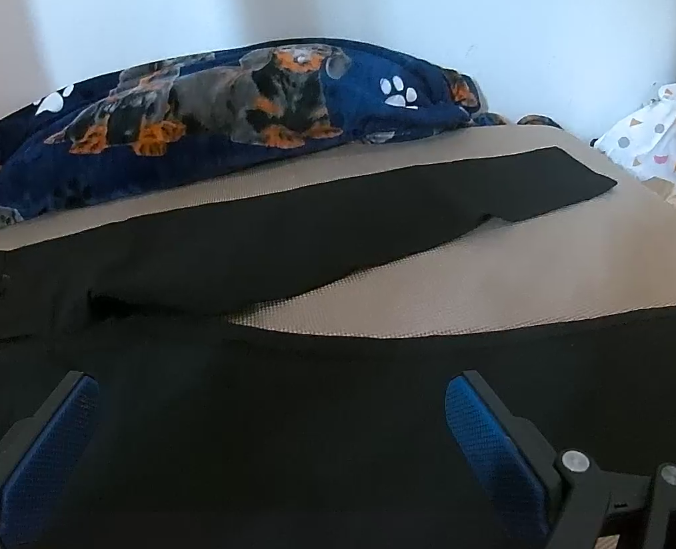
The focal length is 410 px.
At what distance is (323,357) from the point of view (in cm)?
27.3

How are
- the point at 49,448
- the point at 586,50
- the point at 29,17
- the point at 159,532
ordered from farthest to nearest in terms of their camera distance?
the point at 586,50, the point at 29,17, the point at 159,532, the point at 49,448

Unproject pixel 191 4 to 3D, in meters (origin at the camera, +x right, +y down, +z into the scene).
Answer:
(-0.219, -0.435, 0.523)

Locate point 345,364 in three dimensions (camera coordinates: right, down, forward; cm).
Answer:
(0.6, 6.0, 26.9)

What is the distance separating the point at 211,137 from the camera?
1.640 ft

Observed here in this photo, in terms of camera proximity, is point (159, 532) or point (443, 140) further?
point (443, 140)

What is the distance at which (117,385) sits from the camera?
248 mm

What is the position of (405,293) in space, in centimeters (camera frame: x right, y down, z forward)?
(5.6, 1.6, 33.8)

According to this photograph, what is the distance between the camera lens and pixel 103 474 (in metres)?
0.195

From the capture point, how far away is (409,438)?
0.743 feet

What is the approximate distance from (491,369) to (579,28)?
77.0 centimetres

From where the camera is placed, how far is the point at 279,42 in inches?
21.87

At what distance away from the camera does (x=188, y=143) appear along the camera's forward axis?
0.497m

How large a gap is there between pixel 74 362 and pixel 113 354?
0.112 feet

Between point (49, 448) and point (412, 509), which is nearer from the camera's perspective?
point (49, 448)

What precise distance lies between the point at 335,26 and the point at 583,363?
0.601 m

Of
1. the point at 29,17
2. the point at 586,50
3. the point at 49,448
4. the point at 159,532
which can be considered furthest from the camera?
the point at 586,50

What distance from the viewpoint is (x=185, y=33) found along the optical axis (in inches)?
21.71

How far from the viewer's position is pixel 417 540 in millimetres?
179

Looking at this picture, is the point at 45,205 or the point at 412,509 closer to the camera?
the point at 412,509

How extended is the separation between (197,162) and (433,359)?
0.404 metres

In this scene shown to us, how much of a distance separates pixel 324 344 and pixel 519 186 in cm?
33.0

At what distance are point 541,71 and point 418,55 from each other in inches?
10.69
